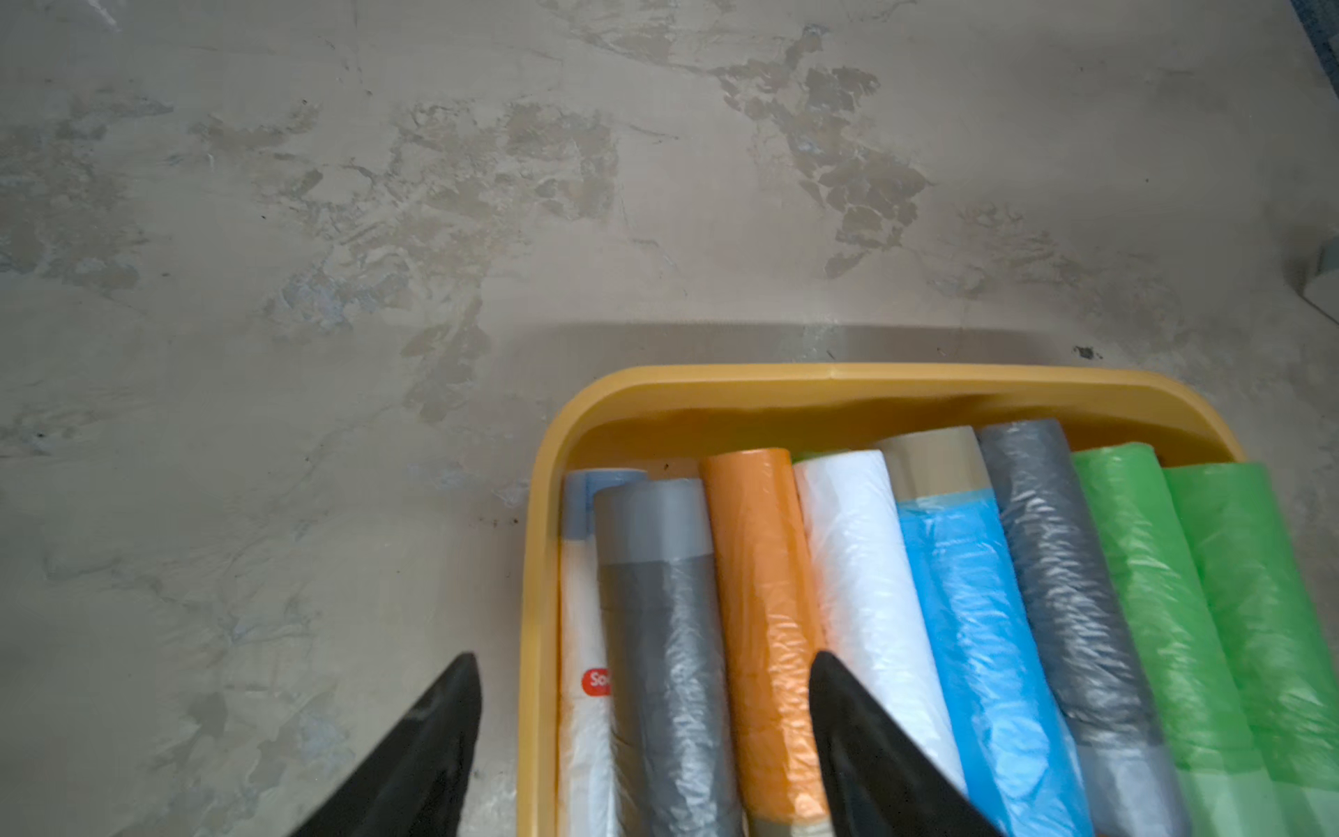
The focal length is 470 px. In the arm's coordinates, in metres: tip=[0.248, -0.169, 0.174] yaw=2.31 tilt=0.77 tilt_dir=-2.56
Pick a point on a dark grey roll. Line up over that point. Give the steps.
Dark grey roll: at (667, 652)
Spot straight below the gripper: (612, 615)
Offset right in the image: about 0.020 m
Offset up in the image: about -0.011 m
Image right, in the arm's axes = (cos(yaw), sin(yaw)) = (cos(2.31), sin(2.31)) = (-0.674, 0.739)
Image up, in the arm's axes = (-sin(yaw), cos(yaw)) = (-0.739, -0.674)
Move = offset right * image right + offset up * image up = 0.020 * (-0.674, 0.739) + (-0.011) * (-0.739, -0.674) = (-0.005, 0.022) m
New position = tip + move = (0.248, -0.169) + (-0.005, 0.022) = (0.243, -0.147) m
Distance to move = sqrt((-0.005)^2 + 0.022^2) = 0.023 m
Already lined up (within 0.02 m)? 0.023 >= 0.02, so no
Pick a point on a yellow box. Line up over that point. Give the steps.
Yellow box: at (833, 376)
Spot straight below the gripper: (612, 615)
Offset right in the image: about 0.098 m
Offset up in the image: about 0.094 m
Image right, in the arm's axes = (cos(yaw), sin(yaw)) = (cos(2.31), sin(2.31)) = (-0.674, 0.739)
Image up, in the arm's axes = (-sin(yaw), cos(yaw)) = (-0.739, -0.674)
Move = offset right * image right + offset up * image up = 0.098 * (-0.674, 0.739) + 0.094 * (-0.739, -0.674) = (-0.136, 0.009) m
New position = tip + move = (0.248, -0.169) + (-0.136, 0.009) = (0.112, -0.160) m
Distance to move = sqrt((-0.136)^2 + 0.009^2) = 0.136 m
Already lined up (within 0.02 m)? 0.136 >= 0.02, so no
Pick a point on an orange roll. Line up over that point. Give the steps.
Orange roll: at (761, 617)
Spot straight below the gripper: (612, 615)
Offset right in the image: about 0.057 m
Offset up in the image: about 0.000 m
Image right, in the arm's axes = (cos(yaw), sin(yaw)) = (cos(2.31), sin(2.31)) = (-0.674, 0.739)
Image up, in the arm's axes = (-sin(yaw), cos(yaw)) = (-0.739, -0.674)
Move = offset right * image right + offset up * image up = 0.057 * (-0.674, 0.739) + 0.000 * (-0.739, -0.674) = (-0.038, 0.042) m
New position = tip + move = (0.248, -0.169) + (-0.038, 0.042) = (0.210, -0.127) m
Distance to move = sqrt((-0.038)^2 + 0.042^2) = 0.057 m
Already lined up (within 0.02 m)? 0.057 >= 0.02, so no
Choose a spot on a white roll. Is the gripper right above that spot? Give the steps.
White roll: at (579, 617)
Spot straight below the gripper: (612, 615)
Offset right in the image: about -0.012 m
Offset up in the image: about -0.003 m
Image right, in the arm's axes = (cos(yaw), sin(yaw)) = (cos(2.31), sin(2.31)) = (-0.674, 0.739)
Image up, in the arm's axes = (-sin(yaw), cos(yaw)) = (-0.739, -0.674)
Move = offset right * image right + offset up * image up = -0.012 * (-0.674, 0.739) + (-0.003) * (-0.739, -0.674) = (0.010, -0.007) m
New position = tip + move = (0.248, -0.169) + (0.010, -0.007) = (0.258, -0.176) m
Distance to move = sqrt(0.010^2 + (-0.007)^2) = 0.012 m
Lined up (within 0.02 m)? 0.012 < 0.02, so yes
